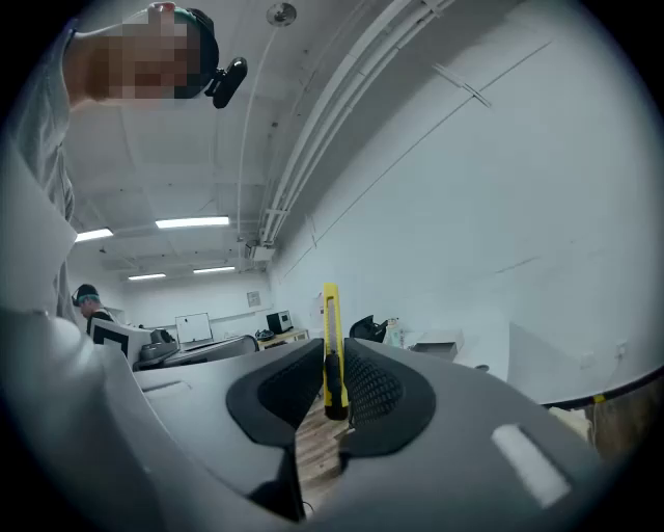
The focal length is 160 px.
Report the depth value at the surface at column 413, row 188. Report lengths in cm. Round it. Number only.
107

Report the depth value at the surface at column 299, row 325. Report lengths in cm. Round it. Number only.
365

Report the depth value at the surface at column 346, row 150. Report lengths in cm. Round it. Number only.
167

Report the depth value at the surface at column 199, row 267. Report lengths in cm. Round it. Number only.
439

Report the depth value at the surface at column 297, row 170. Report lengths in cm. Round it. Number only.
177

